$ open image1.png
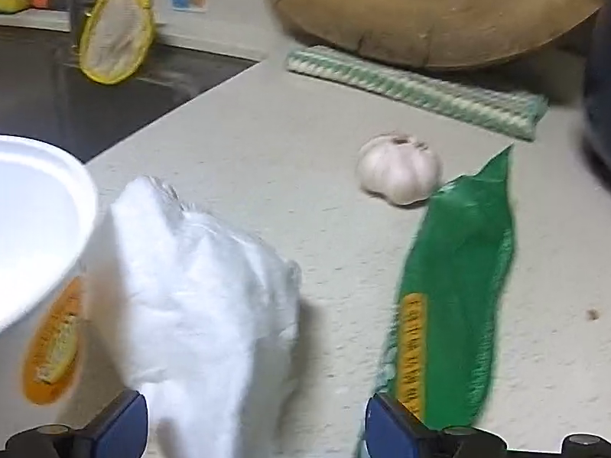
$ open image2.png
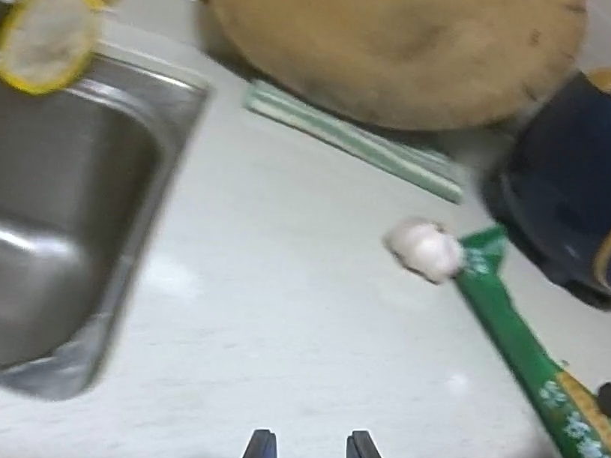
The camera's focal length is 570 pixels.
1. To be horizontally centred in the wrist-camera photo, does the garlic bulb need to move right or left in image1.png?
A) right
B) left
B
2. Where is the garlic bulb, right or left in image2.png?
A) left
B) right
B
